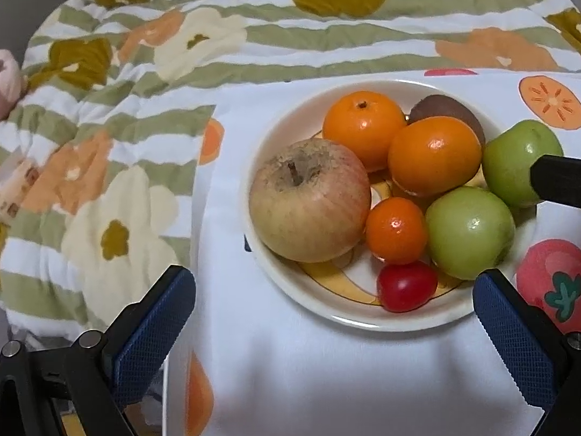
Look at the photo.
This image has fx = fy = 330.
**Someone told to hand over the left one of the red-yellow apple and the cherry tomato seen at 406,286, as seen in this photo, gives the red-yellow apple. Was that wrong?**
no

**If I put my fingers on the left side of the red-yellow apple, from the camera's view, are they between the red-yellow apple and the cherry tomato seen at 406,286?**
no

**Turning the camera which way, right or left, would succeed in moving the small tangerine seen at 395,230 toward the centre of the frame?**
right

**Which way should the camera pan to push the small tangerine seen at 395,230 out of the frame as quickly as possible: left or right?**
left

